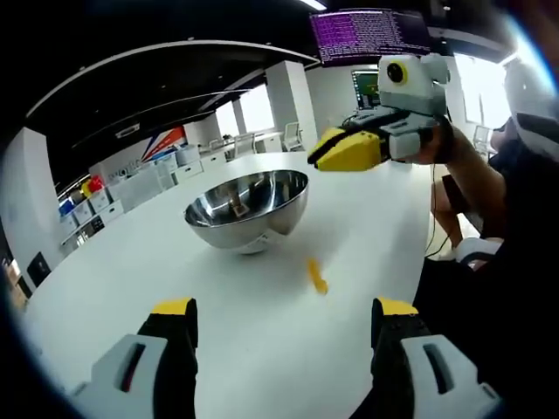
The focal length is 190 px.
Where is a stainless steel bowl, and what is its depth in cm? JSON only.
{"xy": [265, 217], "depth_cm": 20.4}
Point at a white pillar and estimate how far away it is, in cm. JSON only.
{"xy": [288, 87], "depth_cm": 356.7}
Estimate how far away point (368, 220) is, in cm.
30.6
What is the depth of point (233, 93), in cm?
506.7
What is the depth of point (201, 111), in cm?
554.2
